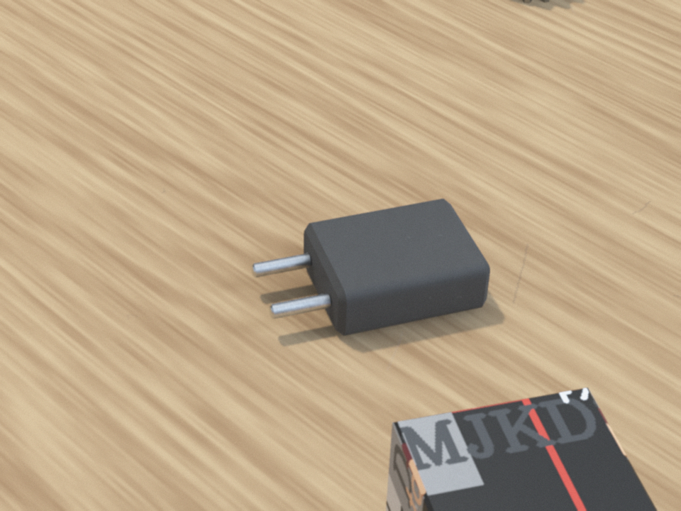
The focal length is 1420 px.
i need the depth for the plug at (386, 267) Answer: 412 millimetres
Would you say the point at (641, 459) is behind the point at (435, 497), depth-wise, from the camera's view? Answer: yes
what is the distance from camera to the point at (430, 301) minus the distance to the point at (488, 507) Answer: 158 millimetres
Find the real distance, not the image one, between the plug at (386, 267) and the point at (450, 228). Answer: 27 millimetres
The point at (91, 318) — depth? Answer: 417 millimetres
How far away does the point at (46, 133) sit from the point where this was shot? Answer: 489 millimetres
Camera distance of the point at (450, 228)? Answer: 427 millimetres
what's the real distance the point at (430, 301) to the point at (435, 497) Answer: 160 millimetres
